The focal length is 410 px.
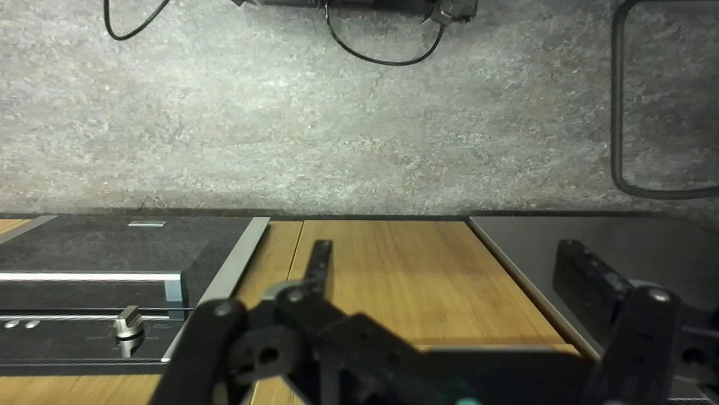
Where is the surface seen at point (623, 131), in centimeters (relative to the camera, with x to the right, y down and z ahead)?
(78.0, -21.2, 122.7)

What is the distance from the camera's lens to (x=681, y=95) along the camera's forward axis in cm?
119.9

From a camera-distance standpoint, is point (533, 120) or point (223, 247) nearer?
point (223, 247)

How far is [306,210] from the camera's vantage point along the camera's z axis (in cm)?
132.9

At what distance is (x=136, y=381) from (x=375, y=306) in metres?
0.38

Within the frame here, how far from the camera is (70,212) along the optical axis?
1294mm

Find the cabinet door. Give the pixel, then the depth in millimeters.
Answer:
[415,270], 879 millimeters

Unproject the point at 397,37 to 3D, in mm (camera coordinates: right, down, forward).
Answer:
(104, -469, 1172)

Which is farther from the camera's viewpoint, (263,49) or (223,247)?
(263,49)

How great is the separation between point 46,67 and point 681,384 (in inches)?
61.47

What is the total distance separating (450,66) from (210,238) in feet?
2.67

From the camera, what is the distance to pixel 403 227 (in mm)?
1166

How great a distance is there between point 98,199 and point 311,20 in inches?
33.42

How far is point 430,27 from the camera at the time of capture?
116.2cm

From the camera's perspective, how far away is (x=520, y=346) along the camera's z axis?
614mm

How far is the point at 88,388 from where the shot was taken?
53.7cm

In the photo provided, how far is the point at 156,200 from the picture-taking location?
4.238ft
